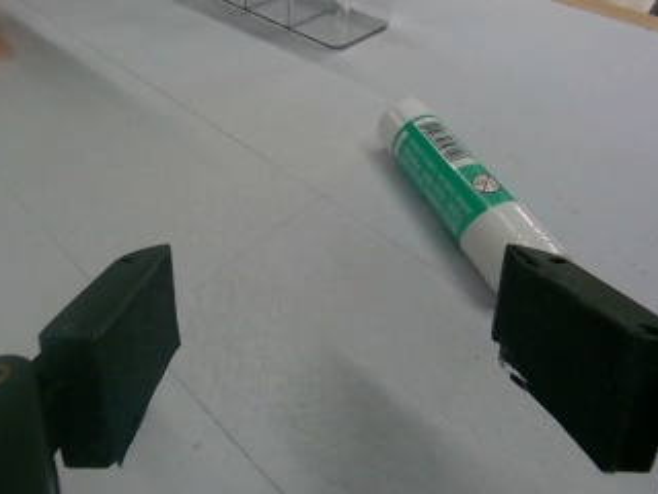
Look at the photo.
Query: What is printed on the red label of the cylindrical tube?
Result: The label on the tube is green rather than red, and it bears a barcode and a small round symbol.
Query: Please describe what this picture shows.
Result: The picture shows two dark gripper fingers above a pale surface marked with thin lines, with a glue stick lying near the right finger and part of a clear plastic container at the top.
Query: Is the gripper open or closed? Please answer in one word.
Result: Open
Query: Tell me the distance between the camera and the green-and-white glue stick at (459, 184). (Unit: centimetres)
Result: The distance between the lens and the green-and-white glue stick at (459, 184) is 16.8 centimeters.
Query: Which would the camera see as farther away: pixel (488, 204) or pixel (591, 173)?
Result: For pixel (488, 204) versus pixel (591, 173), the deeper object is pixel (591, 173).
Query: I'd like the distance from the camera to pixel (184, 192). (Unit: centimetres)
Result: The z-distance from the camera to pixel (184, 192) is 18.6 centimeters.
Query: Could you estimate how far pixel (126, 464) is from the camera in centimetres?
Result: Pixel (126, 464) has a depth from the camera of 11.6 centimeters.
